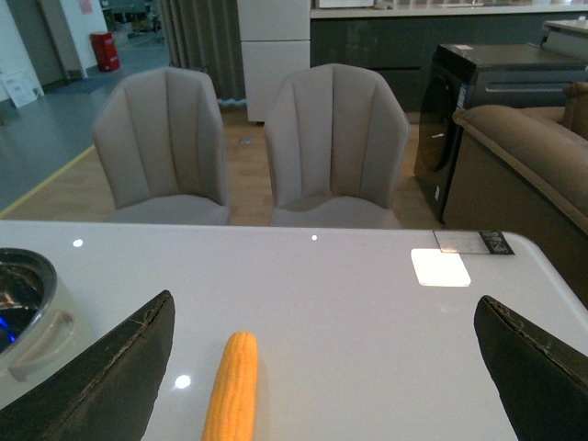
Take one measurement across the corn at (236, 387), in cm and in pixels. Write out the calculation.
True size ~ 4.5 cm
Edge pixels: (214, 385), (255, 389)
Size in the image = sqrt((255 - 214)**2 + (389 - 385)**2) = 41 px
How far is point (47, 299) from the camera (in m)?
0.393
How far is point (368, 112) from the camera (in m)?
1.147
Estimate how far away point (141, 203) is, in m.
1.356
